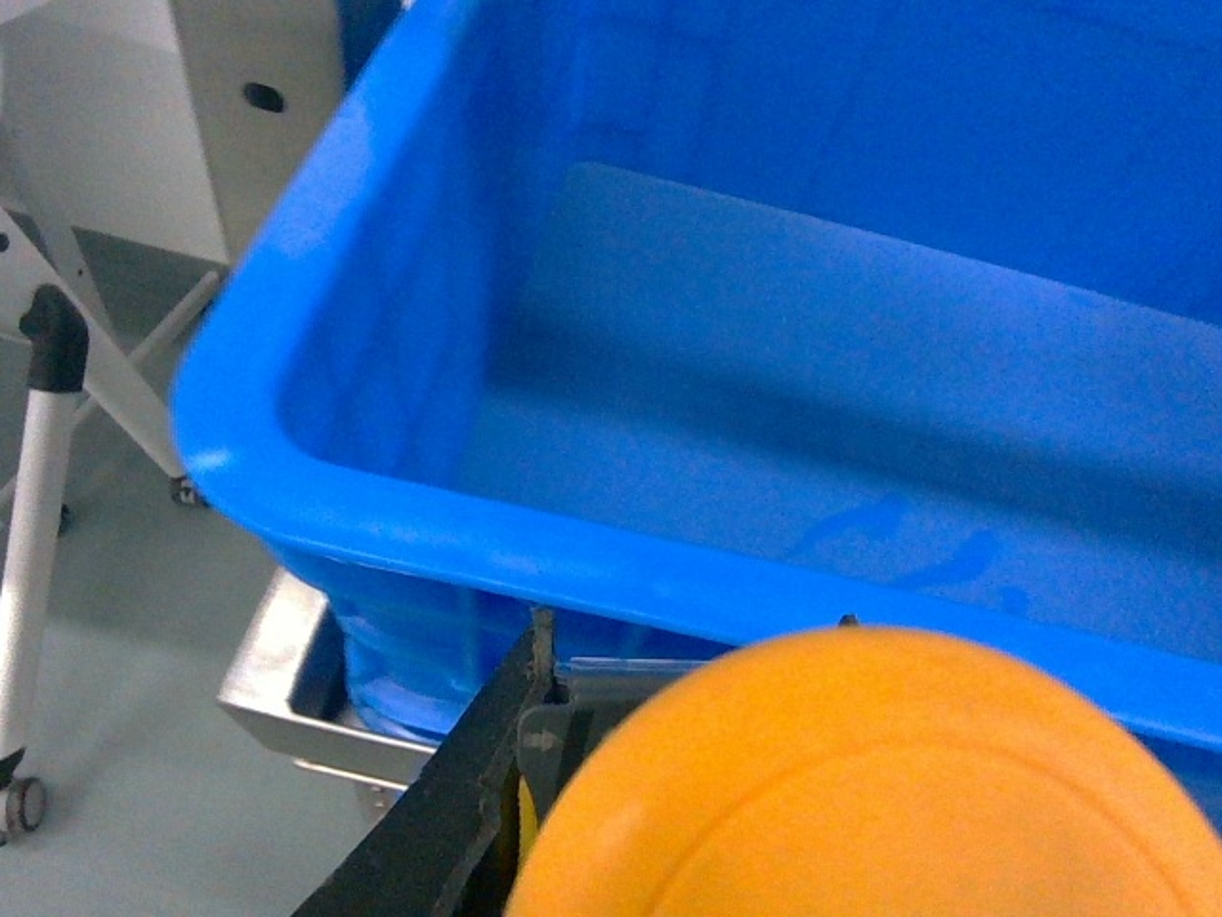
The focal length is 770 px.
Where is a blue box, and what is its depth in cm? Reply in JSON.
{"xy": [629, 574], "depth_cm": 12.4}
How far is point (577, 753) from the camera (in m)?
0.075
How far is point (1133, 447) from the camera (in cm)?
37.5
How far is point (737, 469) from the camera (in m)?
0.330
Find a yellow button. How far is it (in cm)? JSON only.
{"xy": [879, 782], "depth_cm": 5.7}
